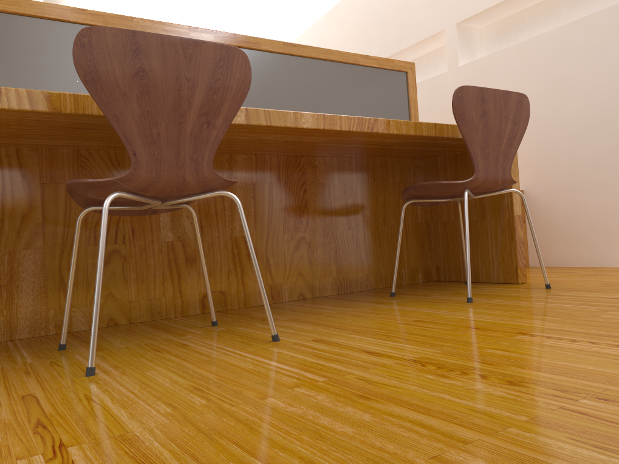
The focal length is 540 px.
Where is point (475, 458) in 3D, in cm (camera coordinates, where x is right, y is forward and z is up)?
(17, 54, -23)

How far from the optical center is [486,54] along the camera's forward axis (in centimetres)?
333

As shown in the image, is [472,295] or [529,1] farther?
[529,1]

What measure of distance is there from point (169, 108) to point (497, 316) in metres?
0.94

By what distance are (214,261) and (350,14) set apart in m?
2.90

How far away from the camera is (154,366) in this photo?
1.08m

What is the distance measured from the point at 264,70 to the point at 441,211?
3.23ft

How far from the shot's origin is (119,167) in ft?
5.68

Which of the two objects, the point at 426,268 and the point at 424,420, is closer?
the point at 424,420

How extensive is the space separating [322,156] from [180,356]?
46.8 inches

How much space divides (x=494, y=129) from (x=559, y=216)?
1.20 m

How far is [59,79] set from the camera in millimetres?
1689

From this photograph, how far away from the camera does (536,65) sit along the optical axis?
2.82 m

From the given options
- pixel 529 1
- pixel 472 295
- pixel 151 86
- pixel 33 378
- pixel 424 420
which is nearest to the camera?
pixel 424 420

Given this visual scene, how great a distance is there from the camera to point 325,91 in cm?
224

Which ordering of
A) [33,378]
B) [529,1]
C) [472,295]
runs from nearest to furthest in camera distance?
1. [33,378]
2. [472,295]
3. [529,1]

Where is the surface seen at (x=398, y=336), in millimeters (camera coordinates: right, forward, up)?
(200, 1208, -234)

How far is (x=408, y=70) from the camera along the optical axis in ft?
8.17

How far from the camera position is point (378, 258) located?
7.52ft

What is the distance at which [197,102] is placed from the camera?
1184mm

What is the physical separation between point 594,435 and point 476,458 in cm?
14

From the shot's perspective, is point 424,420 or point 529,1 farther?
point 529,1

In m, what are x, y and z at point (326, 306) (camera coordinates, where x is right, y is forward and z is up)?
(0.06, 1.82, -0.25)
